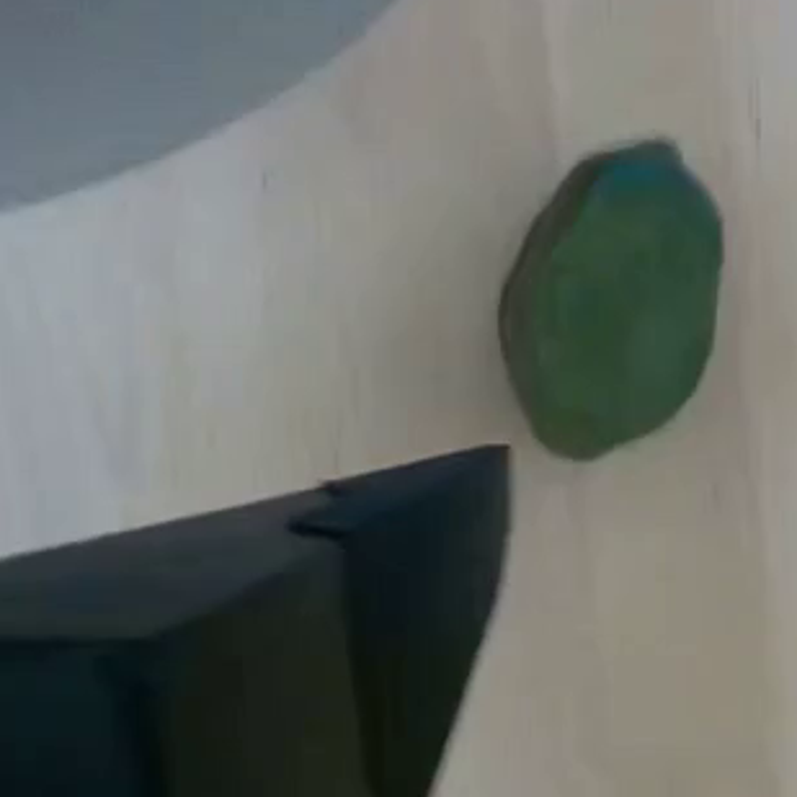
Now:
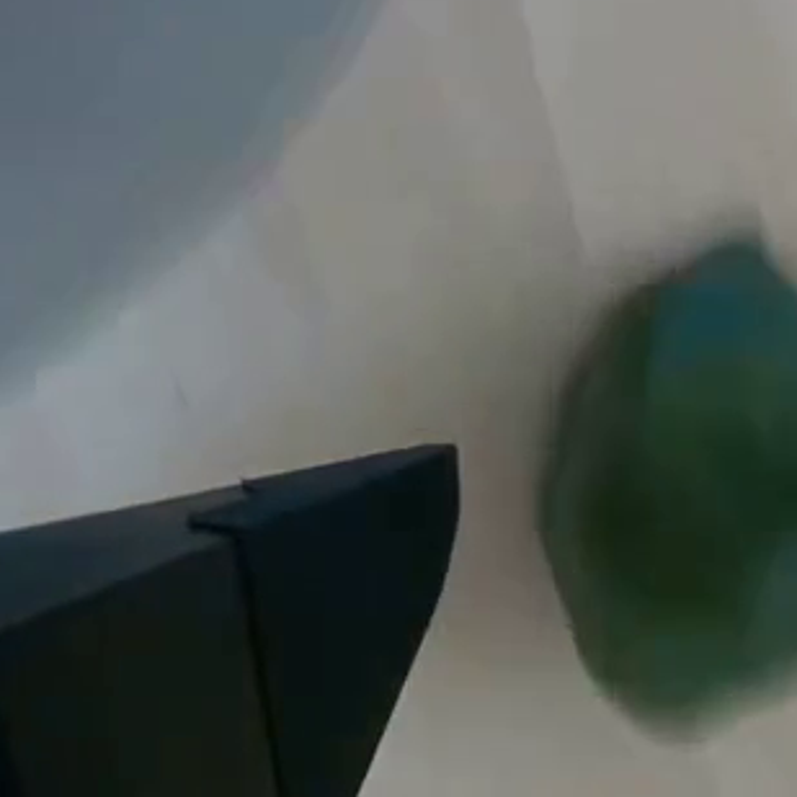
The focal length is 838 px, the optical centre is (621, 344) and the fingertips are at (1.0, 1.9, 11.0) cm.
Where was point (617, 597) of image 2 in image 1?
[545, 353]
